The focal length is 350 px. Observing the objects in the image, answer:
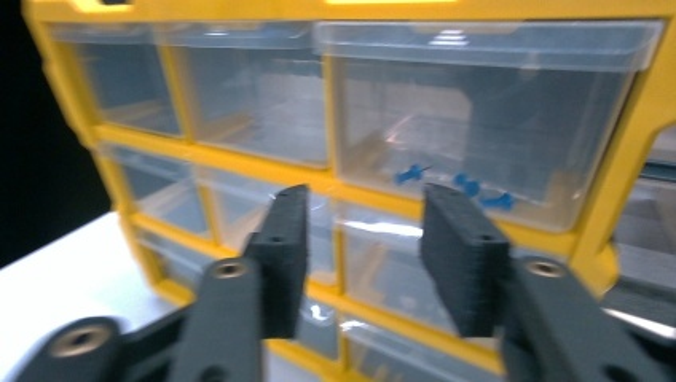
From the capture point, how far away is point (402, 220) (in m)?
0.187

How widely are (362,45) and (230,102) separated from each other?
0.345ft

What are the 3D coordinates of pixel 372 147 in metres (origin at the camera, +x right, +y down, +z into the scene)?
(0.018, -0.022, 0.178)

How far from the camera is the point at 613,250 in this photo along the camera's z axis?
14.5 cm

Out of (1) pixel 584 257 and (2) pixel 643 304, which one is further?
(2) pixel 643 304

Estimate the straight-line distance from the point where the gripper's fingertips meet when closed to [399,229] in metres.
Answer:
0.083

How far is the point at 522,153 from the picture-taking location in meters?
0.142

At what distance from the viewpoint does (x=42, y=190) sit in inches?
44.78

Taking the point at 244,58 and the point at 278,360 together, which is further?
the point at 278,360

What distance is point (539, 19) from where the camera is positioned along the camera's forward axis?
0.113 meters

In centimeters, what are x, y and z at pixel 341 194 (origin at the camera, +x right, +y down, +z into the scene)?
(0.3, 0.2, 19.6)

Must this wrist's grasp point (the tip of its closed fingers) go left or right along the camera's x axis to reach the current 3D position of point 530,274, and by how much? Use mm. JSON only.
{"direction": "right", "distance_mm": 29}

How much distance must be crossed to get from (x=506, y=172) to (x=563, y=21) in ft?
0.198

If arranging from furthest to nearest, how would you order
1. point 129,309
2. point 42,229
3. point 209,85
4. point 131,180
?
point 42,229 > point 129,309 > point 131,180 > point 209,85

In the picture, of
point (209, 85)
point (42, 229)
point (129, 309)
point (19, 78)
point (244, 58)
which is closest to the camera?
point (244, 58)

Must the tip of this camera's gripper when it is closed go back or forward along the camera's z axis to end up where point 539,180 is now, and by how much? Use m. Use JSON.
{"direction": "forward", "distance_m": 0.030}

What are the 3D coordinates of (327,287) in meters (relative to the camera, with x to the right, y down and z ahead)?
(-0.007, 0.070, 0.249)

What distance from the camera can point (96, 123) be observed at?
0.304 meters

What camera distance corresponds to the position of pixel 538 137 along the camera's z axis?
137 mm

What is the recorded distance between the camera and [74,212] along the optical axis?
1.244m

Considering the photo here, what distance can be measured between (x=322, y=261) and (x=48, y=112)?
4.283ft

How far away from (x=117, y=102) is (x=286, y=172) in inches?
6.93

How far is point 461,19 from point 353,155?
8.3 centimetres

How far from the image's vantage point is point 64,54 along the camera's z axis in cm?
27.1

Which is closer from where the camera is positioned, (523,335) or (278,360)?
(523,335)

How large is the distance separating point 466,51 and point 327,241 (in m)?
0.146

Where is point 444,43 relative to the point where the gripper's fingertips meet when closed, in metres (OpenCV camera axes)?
(0.032, -0.062, 0.018)
